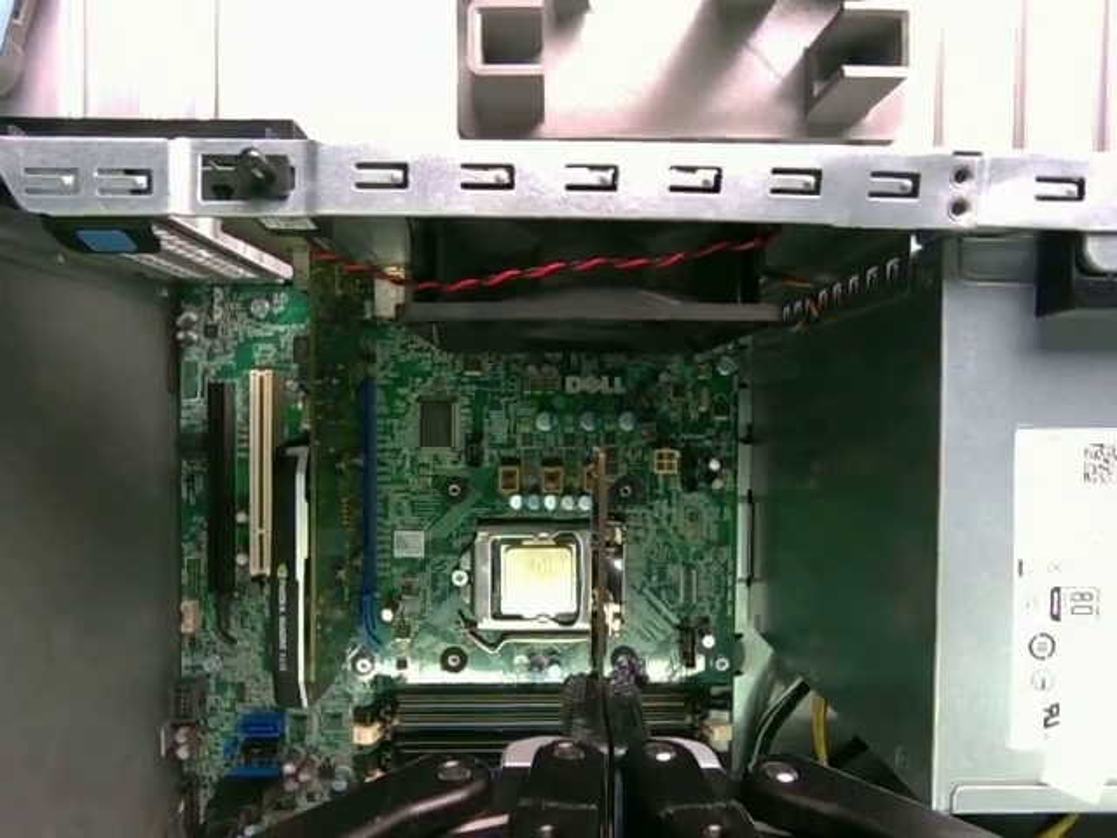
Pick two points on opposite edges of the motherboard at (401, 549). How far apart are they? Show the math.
True span ≈ 24.3 cm
Opposite edges: (182, 549), (735, 549)
Span in pixels = 735 - 182 = 553 px
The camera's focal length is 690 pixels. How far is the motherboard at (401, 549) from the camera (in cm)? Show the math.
Distance from the camera = focal length · true span / span in pixels = 690 · 24.3 / 553 = 30.3 cm
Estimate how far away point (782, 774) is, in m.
0.106
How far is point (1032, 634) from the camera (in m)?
0.166
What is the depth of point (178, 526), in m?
0.302
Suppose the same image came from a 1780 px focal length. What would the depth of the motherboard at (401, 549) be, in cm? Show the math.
Distance from the camera = focal length · true span / span in pixels = 1780 · 24.3 / 553 = 78.2 cm
